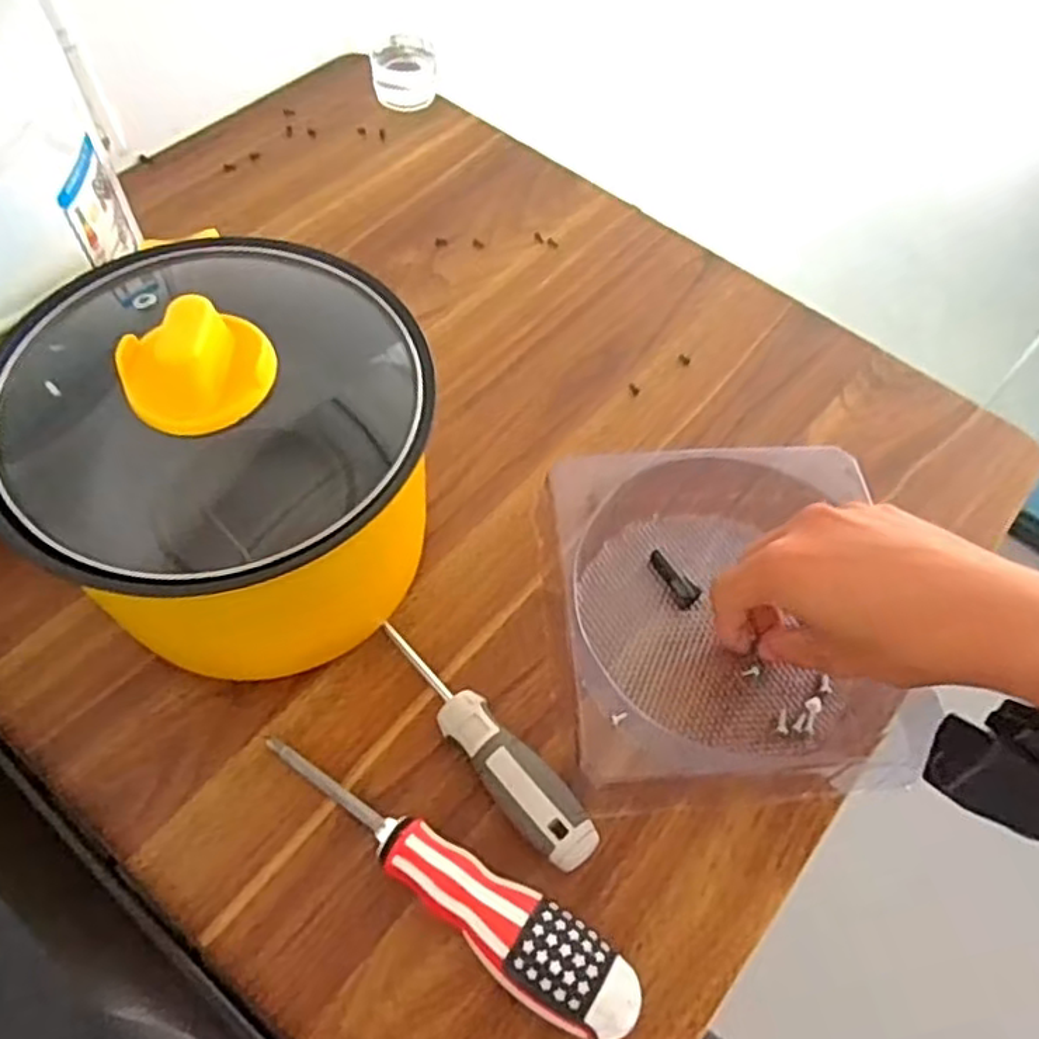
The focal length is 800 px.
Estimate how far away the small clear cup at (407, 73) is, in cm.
62.1
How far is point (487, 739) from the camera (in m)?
0.34
